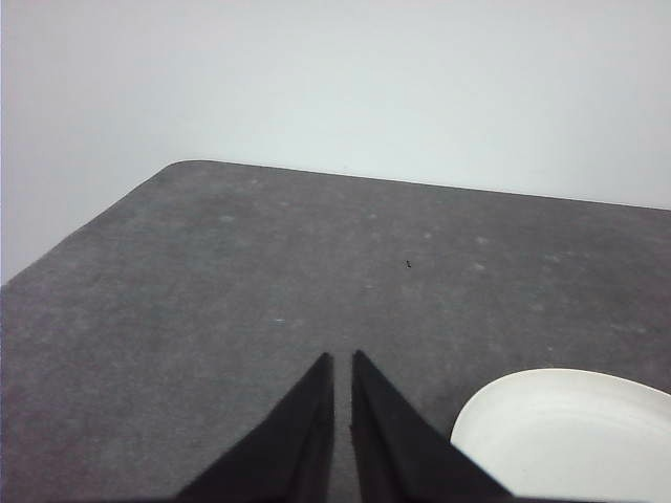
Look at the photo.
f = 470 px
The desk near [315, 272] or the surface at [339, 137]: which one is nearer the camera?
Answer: desk near [315, 272]
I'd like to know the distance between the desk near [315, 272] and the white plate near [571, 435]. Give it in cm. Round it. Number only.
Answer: 25
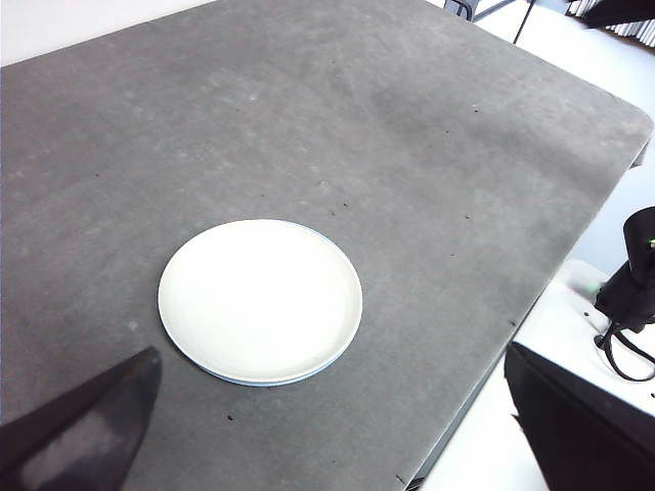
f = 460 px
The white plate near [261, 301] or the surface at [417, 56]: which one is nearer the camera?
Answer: white plate near [261, 301]
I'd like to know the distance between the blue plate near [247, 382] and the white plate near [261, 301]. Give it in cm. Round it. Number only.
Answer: 9
